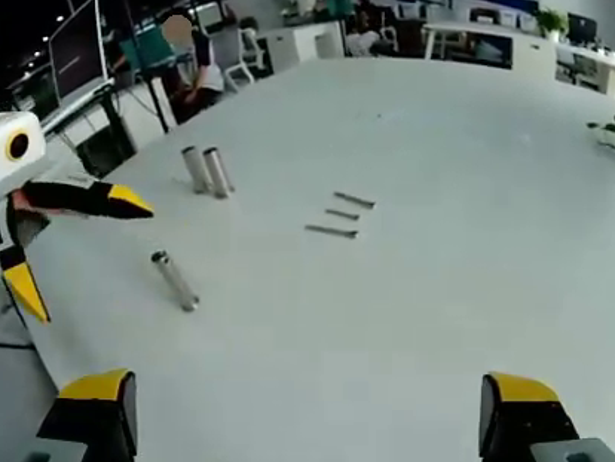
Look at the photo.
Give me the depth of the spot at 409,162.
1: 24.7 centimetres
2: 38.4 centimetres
2
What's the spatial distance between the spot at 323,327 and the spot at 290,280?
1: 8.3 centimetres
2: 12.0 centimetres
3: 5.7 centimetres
3
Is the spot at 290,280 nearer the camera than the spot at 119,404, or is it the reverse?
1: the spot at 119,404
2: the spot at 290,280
1
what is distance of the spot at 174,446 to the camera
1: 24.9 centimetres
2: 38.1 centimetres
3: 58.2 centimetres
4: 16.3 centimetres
4
